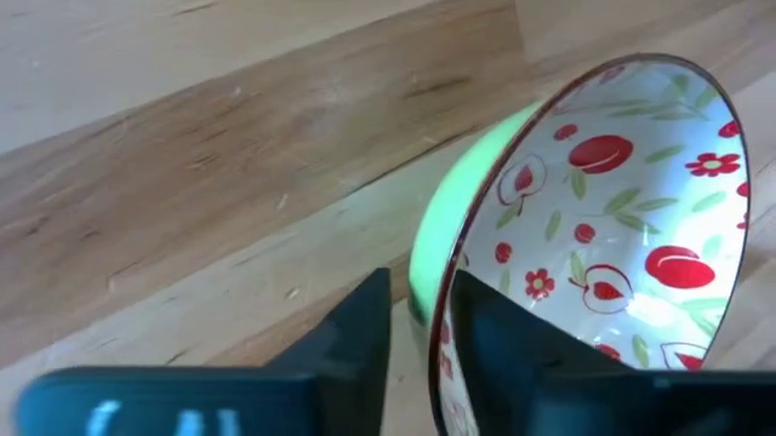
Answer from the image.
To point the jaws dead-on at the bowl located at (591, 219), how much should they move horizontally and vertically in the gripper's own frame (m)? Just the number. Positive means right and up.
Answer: 0.061, 0.009
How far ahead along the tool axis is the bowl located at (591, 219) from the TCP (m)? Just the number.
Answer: 0.034
